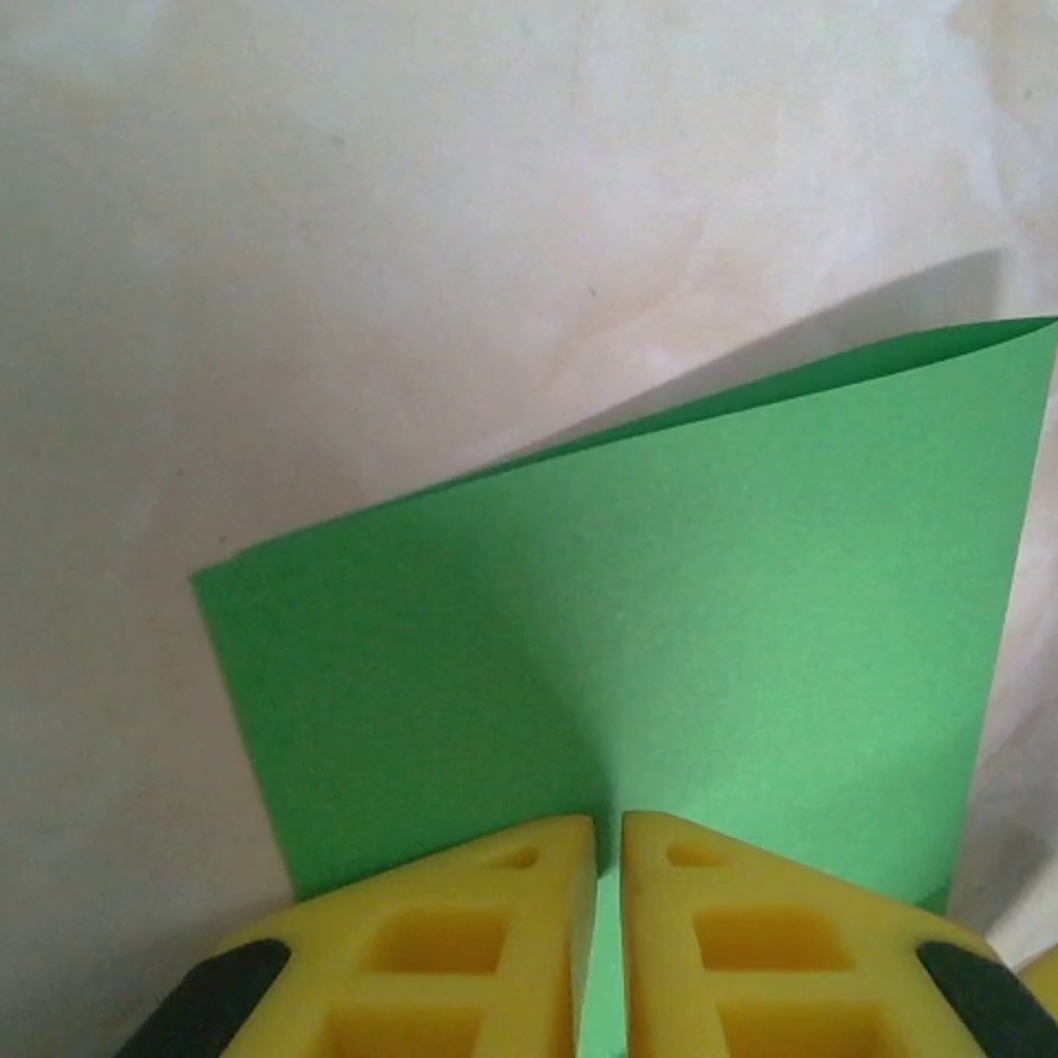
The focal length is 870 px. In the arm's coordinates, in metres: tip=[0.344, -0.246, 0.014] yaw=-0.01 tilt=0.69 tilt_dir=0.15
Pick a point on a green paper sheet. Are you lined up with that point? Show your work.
Green paper sheet: pixel (717, 611)
Going straight down, the gripper lands at: (594, 849)
Error right in the image ≈ 0.015 m
Error up in the image ≈ 0.025 m
Image right, in the arm's axes = (cos(yaw), sin(yaw)) = (cos(-0.01), sin(-0.01)) = (1.000, -0.010)
Image up, in the arm's axes = (-sin(yaw), cos(yaw)) = (0.010, 1.000)
Move = error right * image right + error up * image up = 0.015 * (1.000, -0.010) + 0.025 * (0.010, 1.000) = (0.015, 0.025) m
Goal = tip + move = (0.344, -0.246) + (0.015, 0.025) = (0.359, -0.221) m
Distance to move = sqrt(0.015^2 + 0.025^2) = 0.029 m
Lined up (within 0.02 m)? 0.029 >= 0.02, so no
